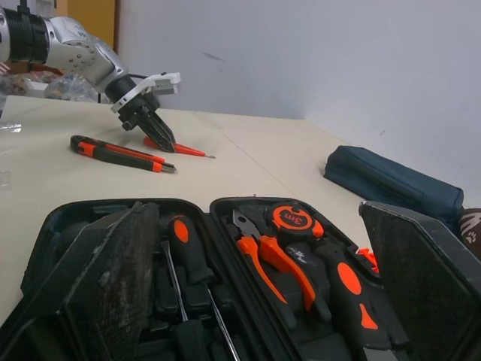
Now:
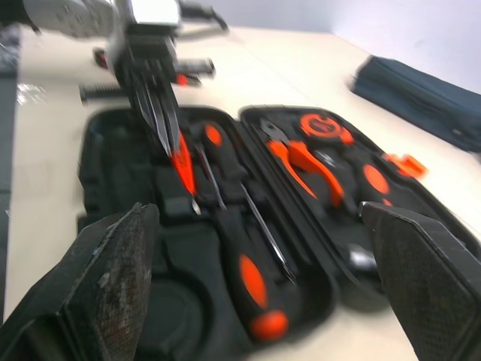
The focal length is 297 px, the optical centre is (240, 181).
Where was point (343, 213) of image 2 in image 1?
[316, 320]
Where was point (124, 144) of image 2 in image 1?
hidden
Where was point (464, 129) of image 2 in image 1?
[431, 216]
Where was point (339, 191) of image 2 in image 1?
[311, 293]
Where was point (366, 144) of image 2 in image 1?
[338, 238]
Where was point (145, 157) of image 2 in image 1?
hidden
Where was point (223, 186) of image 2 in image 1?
[187, 294]
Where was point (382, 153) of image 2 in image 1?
[355, 247]
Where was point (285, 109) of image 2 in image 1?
[257, 200]
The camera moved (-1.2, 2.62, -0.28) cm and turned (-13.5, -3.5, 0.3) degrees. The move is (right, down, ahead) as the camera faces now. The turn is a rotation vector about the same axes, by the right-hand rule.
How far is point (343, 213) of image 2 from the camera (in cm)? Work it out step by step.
In image 1: (316, 320)
Lens distortion: small
Without the rotation = (316, 320) rotated by (13.5, 3.5, -0.3) degrees = (330, 243)
Shift in y = 243 − 213 = 30 px
Pixels from centre = 243 − 181 = 62 px
Depth = (focal length × move down − pixels from centre × move ahead) ÷ shift = (297 × 2.62 − 62 × (-0.28)) ÷ 30 = (778.14 − (-17.36)) ÷ 30 = 795.5 ÷ 30 = 26.5 cm
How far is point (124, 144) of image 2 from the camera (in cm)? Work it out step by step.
In image 1: hidden, so can't triangulate
Depth ≈ 27.9 cm
